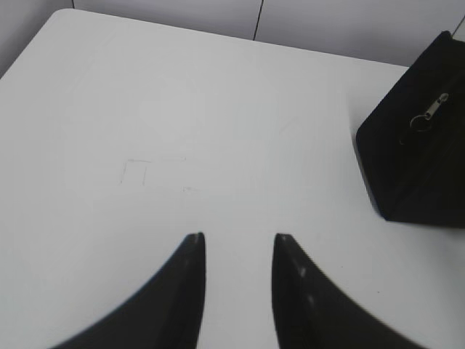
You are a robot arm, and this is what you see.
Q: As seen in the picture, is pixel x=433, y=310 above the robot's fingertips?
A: No.
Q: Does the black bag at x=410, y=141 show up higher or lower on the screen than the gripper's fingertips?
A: Higher.
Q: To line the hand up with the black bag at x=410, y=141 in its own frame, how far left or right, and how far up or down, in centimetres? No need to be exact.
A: Right by 18cm and down by 4cm.
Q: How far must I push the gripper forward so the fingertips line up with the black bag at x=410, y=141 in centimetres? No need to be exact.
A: 26cm.
